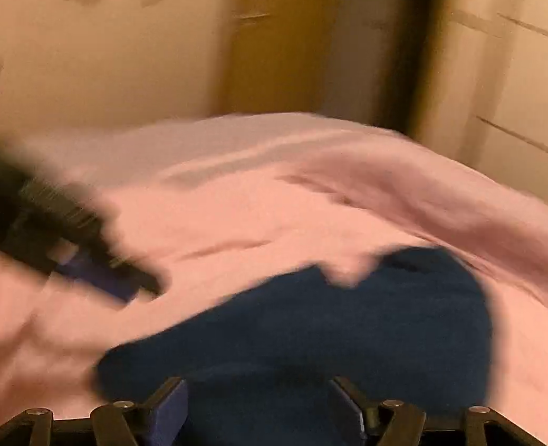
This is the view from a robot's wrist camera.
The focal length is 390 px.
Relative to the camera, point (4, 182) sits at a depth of 16 centimetres.
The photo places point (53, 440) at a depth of 6 centimetres.
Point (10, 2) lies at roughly 110 centimetres from the camera.
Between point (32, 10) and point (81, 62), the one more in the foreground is point (32, 10).
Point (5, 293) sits 28 centimetres from the camera.
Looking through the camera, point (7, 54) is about 120 centimetres away.
